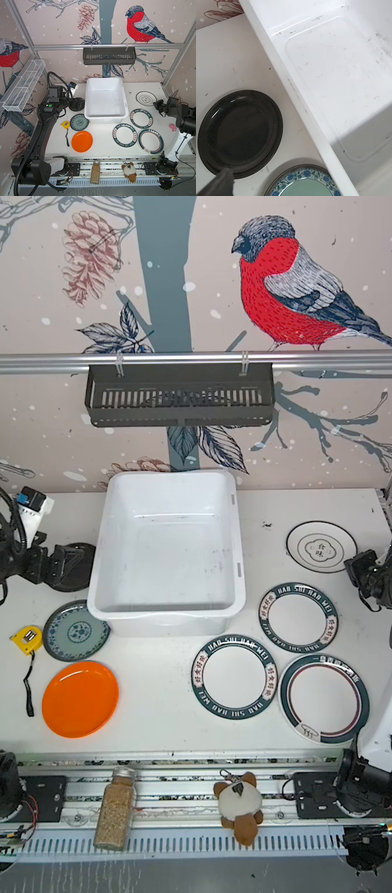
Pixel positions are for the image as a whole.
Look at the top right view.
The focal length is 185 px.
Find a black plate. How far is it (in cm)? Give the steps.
Location: (240, 130)
Edges: (200, 125), (280, 142)
Size in the image = √((280 - 200)² + (142 - 125)²) = 82 px
True size ≈ 15.0 cm
Distance from the camera = focal length × true size / size in the image = 185 × 15.0 / 82 = 33.8 cm
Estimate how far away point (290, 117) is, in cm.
37.8
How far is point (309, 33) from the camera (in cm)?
46.5
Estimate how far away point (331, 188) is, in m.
0.320
